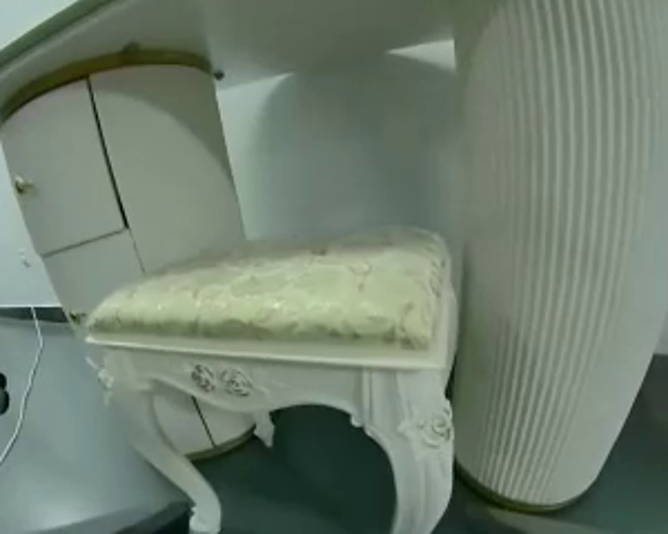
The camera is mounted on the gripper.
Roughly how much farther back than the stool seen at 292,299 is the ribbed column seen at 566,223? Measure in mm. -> 77 millimetres
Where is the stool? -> The stool is under the table, between the white cabinet and the ribbed column.
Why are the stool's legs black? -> The stool's legs aren't black; they are white.
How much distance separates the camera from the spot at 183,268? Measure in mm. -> 356 millimetres
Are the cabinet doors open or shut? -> Shut.
